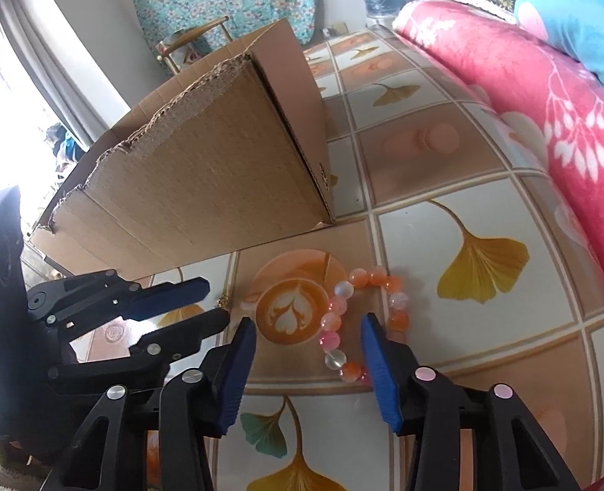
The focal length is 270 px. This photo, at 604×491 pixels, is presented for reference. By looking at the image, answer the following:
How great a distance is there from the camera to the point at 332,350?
0.408 feet

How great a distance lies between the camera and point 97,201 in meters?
0.142

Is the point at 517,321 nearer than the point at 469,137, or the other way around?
the point at 517,321

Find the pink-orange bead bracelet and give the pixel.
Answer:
(361, 317)

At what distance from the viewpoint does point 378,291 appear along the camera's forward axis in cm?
13.2

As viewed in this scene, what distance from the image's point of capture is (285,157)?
0.128 m

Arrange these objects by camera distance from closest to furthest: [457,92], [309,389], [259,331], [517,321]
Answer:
1. [517,321]
2. [309,389]
3. [259,331]
4. [457,92]

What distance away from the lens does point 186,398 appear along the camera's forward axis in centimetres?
6.5

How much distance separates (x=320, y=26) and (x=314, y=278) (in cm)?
186.5

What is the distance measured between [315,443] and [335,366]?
0.039 m

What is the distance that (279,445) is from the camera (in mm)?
104

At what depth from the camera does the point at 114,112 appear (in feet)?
4.033

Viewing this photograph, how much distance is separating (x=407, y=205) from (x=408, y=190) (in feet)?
0.042

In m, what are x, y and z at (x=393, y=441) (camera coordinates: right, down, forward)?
(0.038, 0.082, 0.088)

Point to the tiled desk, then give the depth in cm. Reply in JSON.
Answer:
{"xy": [471, 198], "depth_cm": 13.3}

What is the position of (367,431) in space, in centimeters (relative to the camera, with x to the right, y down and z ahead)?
(2.8, 8.1, 9.5)

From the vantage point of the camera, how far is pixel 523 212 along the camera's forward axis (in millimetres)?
112

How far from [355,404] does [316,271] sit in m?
0.077

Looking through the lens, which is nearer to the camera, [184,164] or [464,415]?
[464,415]
